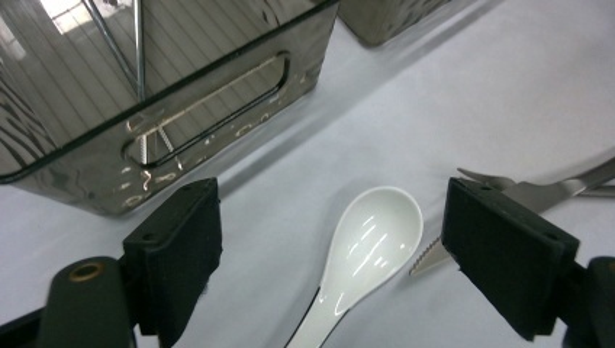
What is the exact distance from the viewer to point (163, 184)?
169 mm

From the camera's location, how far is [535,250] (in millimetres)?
64

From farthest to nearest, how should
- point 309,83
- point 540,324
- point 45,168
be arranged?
point 309,83 > point 45,168 > point 540,324

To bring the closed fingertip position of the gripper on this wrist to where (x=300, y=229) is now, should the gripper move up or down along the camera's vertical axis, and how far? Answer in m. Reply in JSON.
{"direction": "down", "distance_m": 0.025}

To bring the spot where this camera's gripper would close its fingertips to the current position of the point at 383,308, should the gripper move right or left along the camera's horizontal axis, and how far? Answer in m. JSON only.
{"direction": "right", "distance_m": 0.031}

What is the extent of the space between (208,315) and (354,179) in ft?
0.359

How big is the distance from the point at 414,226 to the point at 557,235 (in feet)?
0.359

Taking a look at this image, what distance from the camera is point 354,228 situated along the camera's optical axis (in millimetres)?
173

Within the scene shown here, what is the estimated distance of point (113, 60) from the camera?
0.641 feet

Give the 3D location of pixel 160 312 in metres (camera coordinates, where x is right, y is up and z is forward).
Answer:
(-0.031, -0.029, 0.066)

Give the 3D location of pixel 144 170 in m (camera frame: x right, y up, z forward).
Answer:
(-0.074, 0.001, 0.144)

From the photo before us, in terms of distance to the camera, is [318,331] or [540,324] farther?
[318,331]

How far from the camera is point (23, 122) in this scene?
16.1 centimetres

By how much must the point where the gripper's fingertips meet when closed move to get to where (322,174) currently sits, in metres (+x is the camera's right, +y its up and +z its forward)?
(-0.001, 0.006, 0.076)

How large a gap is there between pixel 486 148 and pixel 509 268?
159 mm

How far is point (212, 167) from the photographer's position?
0.598ft

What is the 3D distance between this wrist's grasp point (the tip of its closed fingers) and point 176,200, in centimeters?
5.4

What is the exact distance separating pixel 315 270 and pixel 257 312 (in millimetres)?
37

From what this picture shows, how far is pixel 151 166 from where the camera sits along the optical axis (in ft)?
0.473

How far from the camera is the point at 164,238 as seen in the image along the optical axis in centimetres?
6.6

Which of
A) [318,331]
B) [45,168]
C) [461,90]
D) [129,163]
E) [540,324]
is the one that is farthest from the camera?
[461,90]

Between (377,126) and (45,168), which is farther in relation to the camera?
(377,126)

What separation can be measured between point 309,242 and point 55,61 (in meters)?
0.190

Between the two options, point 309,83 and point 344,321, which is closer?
point 344,321

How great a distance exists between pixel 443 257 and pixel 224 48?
0.185m

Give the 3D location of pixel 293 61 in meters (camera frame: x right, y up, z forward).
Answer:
(-0.006, 0.055, 0.154)

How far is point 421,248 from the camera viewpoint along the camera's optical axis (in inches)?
7.15
